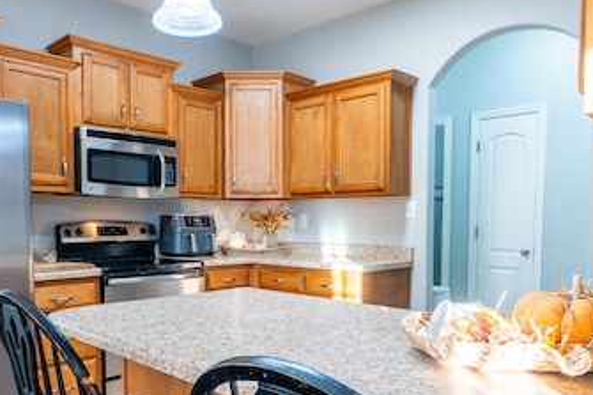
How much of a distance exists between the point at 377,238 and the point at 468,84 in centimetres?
222

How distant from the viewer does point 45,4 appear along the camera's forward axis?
331 centimetres

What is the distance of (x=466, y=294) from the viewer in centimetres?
517

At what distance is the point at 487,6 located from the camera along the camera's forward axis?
11.3ft

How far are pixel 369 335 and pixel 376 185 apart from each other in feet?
8.06

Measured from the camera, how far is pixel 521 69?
496cm

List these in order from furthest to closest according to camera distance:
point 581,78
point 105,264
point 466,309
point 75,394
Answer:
point 105,264 > point 75,394 > point 466,309 > point 581,78

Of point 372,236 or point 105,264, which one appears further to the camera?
point 372,236

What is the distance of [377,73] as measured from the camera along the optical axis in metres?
3.55

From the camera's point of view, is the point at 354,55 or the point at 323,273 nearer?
the point at 323,273

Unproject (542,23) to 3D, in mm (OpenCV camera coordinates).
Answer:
(1412, -991, 3235)

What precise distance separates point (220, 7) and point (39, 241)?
82.7 inches

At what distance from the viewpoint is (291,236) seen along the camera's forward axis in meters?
4.43

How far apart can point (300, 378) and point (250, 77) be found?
12.0 feet

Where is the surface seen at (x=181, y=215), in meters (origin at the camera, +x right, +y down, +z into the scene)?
(-0.86, 0.14, 3.72)

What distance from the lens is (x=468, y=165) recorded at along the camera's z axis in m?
5.26

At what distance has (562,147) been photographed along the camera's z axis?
4.70 metres

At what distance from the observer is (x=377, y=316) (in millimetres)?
1415

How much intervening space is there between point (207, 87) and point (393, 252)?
6.35 feet

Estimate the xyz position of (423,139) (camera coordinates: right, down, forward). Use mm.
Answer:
(868, -389, 3712)

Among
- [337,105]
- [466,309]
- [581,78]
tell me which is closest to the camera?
[581,78]

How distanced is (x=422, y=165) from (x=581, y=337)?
291 centimetres

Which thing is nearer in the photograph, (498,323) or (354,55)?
(498,323)
